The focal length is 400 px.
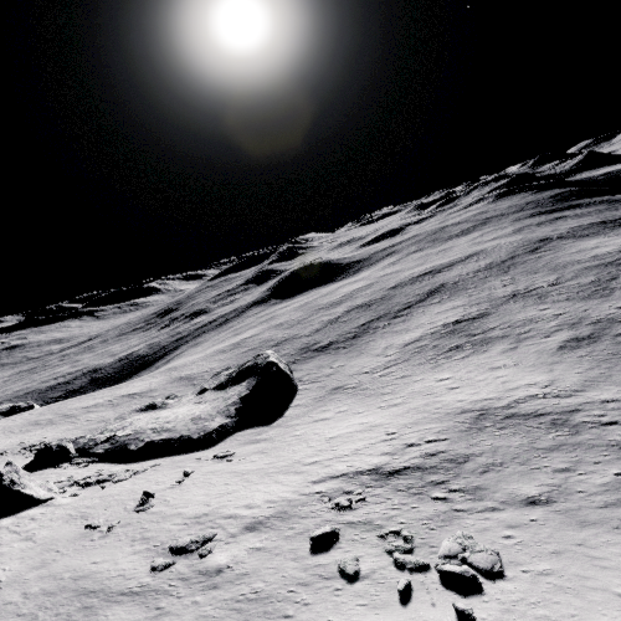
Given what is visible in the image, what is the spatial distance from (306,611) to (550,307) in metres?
43.4

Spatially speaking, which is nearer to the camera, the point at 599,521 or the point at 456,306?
the point at 599,521

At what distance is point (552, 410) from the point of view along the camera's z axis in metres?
23.9

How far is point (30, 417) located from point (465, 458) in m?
76.7

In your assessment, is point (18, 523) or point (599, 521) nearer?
point (599, 521)

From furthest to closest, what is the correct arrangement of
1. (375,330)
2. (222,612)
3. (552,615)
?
(375,330)
(222,612)
(552,615)

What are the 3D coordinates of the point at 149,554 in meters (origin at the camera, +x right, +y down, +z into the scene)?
(-7.22, 11.08, 17.65)

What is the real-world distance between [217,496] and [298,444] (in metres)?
8.53

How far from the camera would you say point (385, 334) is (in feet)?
198

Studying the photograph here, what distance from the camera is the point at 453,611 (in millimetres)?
11589

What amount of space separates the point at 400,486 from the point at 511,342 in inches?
999

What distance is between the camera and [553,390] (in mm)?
26606

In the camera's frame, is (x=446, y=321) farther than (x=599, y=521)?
Yes

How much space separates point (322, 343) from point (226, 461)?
40.8m

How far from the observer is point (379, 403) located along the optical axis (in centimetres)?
3488

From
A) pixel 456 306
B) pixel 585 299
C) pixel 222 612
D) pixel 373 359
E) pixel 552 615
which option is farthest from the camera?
pixel 456 306

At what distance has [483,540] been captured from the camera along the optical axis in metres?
14.8

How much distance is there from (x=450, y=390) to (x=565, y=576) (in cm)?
2025

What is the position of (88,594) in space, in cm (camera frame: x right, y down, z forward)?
(-875, 1130, 1549)

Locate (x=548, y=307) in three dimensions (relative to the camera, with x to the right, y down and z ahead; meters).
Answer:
(27.38, -0.17, 44.73)

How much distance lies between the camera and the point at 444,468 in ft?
68.0

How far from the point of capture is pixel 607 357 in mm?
29765

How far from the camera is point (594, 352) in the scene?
31.2m
